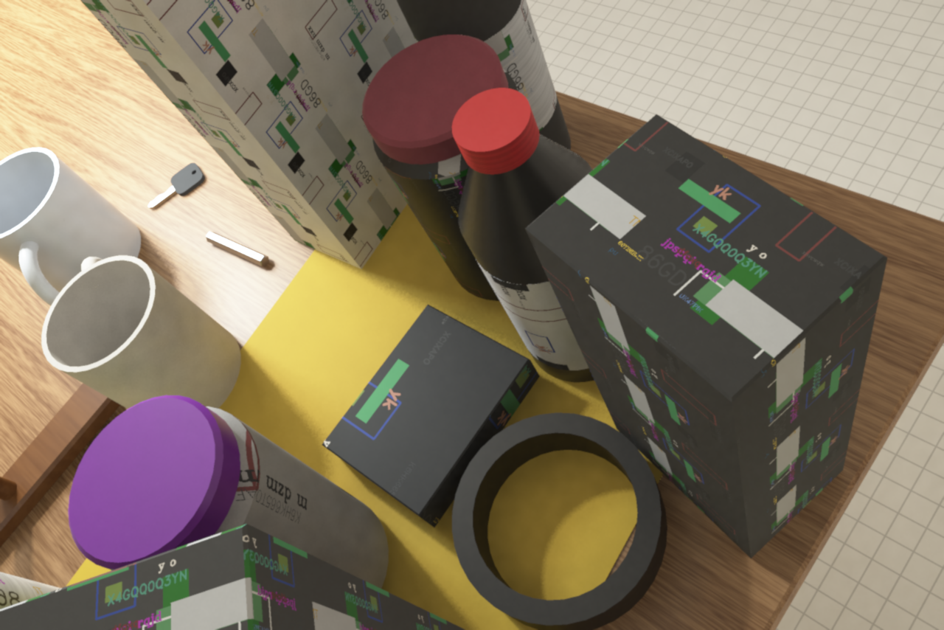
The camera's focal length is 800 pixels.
**Question:** Next, the distance between the jar at 210,489 and the mug at 155,349. (Unit: cm) Digits only.
**Answer:** 17.6

**Question:** How much distance separates the camera from the mug at 155,349, in cm? Digits only.
**Answer:** 42.9

**Question:** Work out how far pixel 70,218 is from the box at 431,412. (Unit: cm) Digits only.
**Answer:** 28.6

**Question:** Is the box at 431,412 further away from the camera than the jar at 210,489?
**Answer:** Yes

**Question:** What's the camera depth reading for pixel 599,397, in cm? Digits only.
**Answer:** 40.8

**Question:** In the actual world, pixel 785,618 is how far from pixel 173,209, in cm? Digits only.
**Answer:** 100.4

**Question:** Pixel 305,491 and pixel 785,618: which of them is farther from the lens?
**Answer:** pixel 785,618

**Question:** Quick one: depth of pixel 70,218, in cm? Digits only.
**Answer:** 52.0

